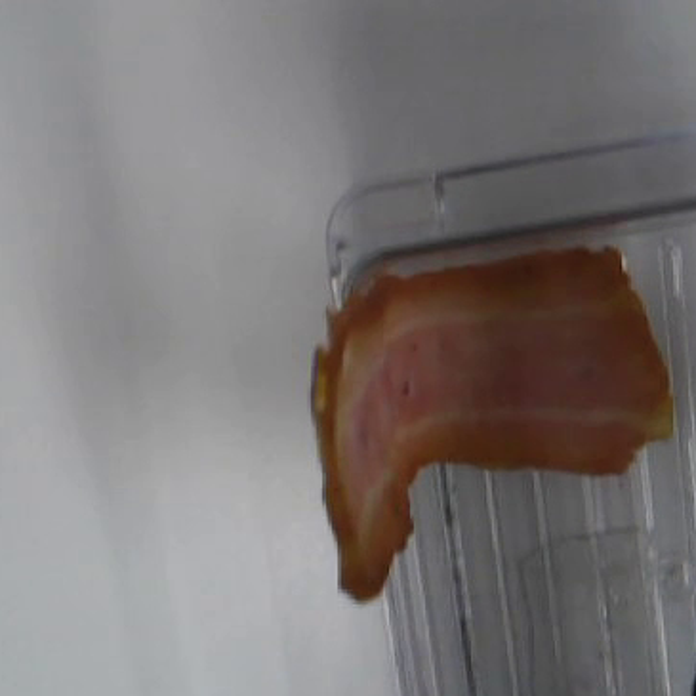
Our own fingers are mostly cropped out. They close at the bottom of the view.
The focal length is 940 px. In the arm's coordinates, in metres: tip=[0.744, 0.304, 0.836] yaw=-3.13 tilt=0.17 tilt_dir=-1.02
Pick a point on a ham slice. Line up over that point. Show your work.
Ham slice: pixel (519, 361)
Where the gripper would land: (350, 456)
Offset right in the picture ≈ 0.037 m
Offset up in the picture ≈ 0.024 m
Picture right, in the arm's axes = (cos(yaw), sin(yaw)) = (cos(-3.13), sin(-3.13)) = (-1.000, -0.012)
Picture up, in the arm's axes = (-sin(yaw), cos(yaw)) = (0.012, -1.000)
Move = offset right · picture right + offset up · picture up = 0.037 · (-1.000, -0.012) + 0.024 · (0.012, -1.000) = (-0.037, -0.024) m
Goal = tip + move = (0.744, 0.304) + (-0.037, -0.024) = (0.707, 0.280) m
Distance to move = √((-0.037)² + (-0.024)²) = 0.044 m
Lined up before the move (within 0.02 m)? 0.044 ≥ 0.02, so no
